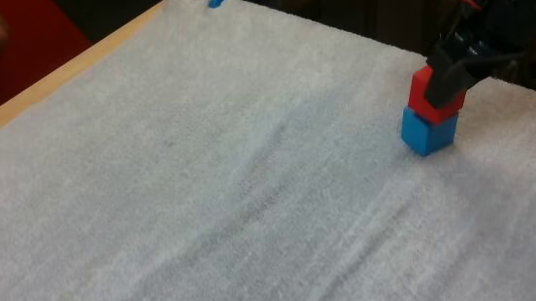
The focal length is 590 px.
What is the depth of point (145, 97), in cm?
63.7
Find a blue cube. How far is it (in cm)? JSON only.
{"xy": [422, 137], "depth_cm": 56.2}
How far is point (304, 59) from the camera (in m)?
0.67
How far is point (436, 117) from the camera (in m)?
0.54
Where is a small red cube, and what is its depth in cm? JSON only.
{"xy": [436, 116], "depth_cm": 53.8}
